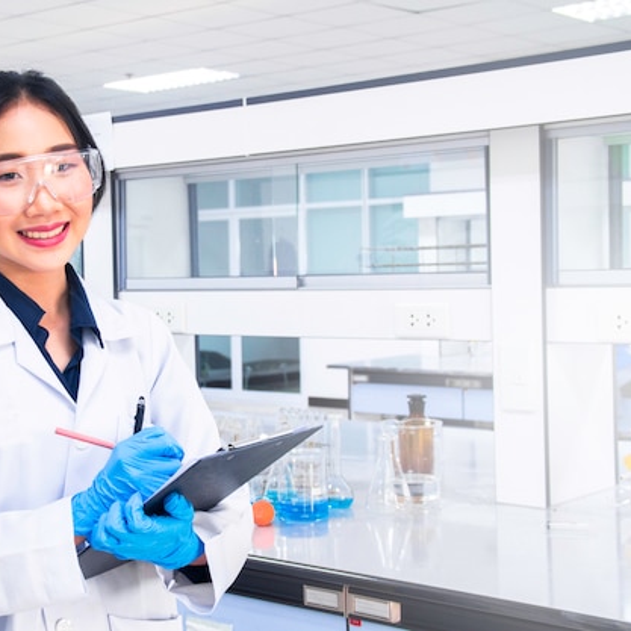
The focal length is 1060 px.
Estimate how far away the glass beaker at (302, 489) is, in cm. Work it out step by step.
Edges: (301, 446), (301, 523)
Physical size ~ 18.1 cm
Size in pixels = 523 - 446 = 77 px
Distance from the camera = focal length * physical size / size in pixels = 1060 * 18.1 / 77 = 249.2 cm
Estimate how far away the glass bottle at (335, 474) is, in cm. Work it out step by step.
Edges: (333, 415), (342, 511)
Physical size ~ 23.4 cm
Size in pixels = sqrt((342 - 333)**2 + (511 - 415)**2) = 96 px
Distance from the camera = focal length * physical size / size in pixels = 1060 * 23.4 / 96 = 258.4 cm
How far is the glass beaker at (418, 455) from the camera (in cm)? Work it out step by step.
Edges: (415, 417), (413, 503)
Physical size ~ 21.2 cm
Size in pixels = sqrt((415 - 413)**2 + (503 - 417)**2) = 86 px
Distance from the camera = focal length * physical size / size in pixels = 1060 * 21.2 / 86 = 261.3 cm
